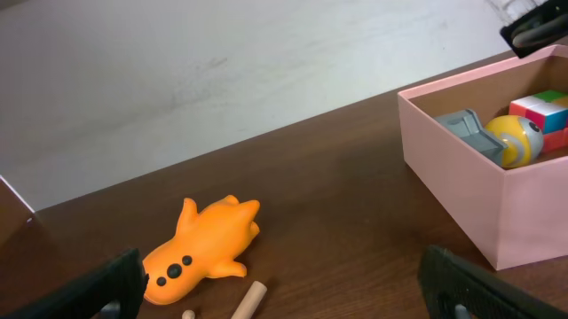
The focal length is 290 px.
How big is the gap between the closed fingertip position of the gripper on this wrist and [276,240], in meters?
0.262

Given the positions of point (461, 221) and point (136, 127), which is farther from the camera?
point (136, 127)

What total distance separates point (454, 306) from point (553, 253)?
0.743ft

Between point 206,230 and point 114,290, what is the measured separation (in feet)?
0.778

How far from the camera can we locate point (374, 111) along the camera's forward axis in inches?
22.31

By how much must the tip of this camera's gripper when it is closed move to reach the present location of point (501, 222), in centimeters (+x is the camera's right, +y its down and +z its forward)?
(16.6, 1.4, 12.2)

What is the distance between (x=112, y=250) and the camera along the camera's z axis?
43.5 centimetres

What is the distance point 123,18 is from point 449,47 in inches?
25.18

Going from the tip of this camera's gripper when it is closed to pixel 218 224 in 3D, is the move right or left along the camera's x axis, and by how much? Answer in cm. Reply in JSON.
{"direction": "left", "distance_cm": 7.1}

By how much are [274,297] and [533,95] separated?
1.306ft

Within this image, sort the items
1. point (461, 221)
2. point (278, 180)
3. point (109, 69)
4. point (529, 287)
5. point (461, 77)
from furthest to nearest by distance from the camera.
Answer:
point (109, 69)
point (278, 180)
point (461, 77)
point (461, 221)
point (529, 287)

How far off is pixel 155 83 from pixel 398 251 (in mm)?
518

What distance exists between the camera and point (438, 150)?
28.3 cm

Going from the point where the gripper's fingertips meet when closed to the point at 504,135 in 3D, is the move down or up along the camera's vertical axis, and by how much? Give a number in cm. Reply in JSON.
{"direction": "up", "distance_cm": 6.1}

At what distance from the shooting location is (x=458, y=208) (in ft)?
0.914

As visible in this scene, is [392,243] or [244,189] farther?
[244,189]

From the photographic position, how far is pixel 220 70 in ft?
1.857

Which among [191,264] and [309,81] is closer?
[191,264]

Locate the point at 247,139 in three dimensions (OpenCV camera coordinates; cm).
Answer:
(-8.3, -4.6, 64.0)

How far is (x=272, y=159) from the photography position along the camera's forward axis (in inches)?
20.68

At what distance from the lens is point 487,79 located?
346mm

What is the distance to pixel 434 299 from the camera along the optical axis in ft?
0.285

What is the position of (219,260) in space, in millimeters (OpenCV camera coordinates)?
(-70, 108, 310)

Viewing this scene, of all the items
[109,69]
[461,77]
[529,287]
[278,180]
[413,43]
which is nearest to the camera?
[529,287]

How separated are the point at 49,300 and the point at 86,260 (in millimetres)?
461

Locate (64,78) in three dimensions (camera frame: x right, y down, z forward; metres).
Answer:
(-0.417, -0.155, 0.539)

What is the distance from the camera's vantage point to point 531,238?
22.0 cm
